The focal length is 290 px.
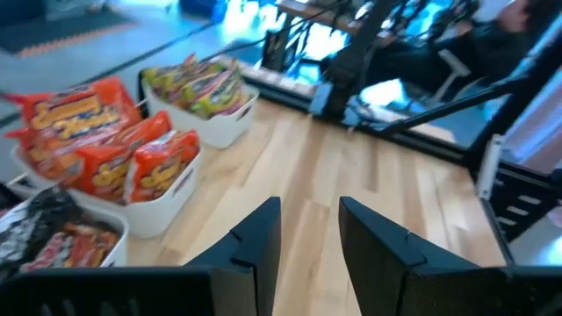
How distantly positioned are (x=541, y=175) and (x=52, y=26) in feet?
12.164

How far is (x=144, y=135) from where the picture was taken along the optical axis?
371 mm

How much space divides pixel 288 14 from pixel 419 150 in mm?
1553

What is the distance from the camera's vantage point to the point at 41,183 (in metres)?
0.348

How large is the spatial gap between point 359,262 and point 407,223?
48.3 centimetres

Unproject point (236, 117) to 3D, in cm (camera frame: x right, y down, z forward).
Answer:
(-8.8, -8.2, 53.3)

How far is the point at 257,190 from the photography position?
1.628 ft

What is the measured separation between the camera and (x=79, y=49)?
96.90 inches

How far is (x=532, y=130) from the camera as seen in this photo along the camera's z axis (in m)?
2.446

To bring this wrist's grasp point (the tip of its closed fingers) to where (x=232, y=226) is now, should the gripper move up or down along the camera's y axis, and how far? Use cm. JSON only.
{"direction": "down", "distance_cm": 7.9}

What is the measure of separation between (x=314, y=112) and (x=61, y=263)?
59.7cm

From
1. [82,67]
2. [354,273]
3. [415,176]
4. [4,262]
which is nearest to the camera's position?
[354,273]

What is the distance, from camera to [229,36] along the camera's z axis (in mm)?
3541

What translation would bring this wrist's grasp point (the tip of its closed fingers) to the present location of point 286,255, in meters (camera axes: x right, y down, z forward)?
(-0.006, 0.117, 0.296)

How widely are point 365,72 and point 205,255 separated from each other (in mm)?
695

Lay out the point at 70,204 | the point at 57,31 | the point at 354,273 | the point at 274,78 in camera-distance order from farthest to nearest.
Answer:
the point at 57,31 → the point at 274,78 → the point at 70,204 → the point at 354,273

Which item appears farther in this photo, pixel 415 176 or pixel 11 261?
pixel 415 176

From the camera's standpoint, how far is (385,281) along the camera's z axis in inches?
2.71

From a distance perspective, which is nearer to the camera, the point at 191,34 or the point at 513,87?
the point at 513,87

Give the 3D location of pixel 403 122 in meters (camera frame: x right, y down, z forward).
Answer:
(0.298, -0.095, 0.706)

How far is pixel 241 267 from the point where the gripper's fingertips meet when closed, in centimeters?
5.5

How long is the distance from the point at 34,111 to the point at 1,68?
8.055 feet

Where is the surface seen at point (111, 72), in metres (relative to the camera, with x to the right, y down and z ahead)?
(-1.397, -0.719, 2.290)

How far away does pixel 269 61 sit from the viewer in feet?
8.675

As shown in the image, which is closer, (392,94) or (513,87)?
(513,87)

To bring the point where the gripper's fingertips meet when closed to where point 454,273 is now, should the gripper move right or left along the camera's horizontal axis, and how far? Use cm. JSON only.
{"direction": "right", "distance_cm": 1.7}

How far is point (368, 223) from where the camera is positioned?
81 mm
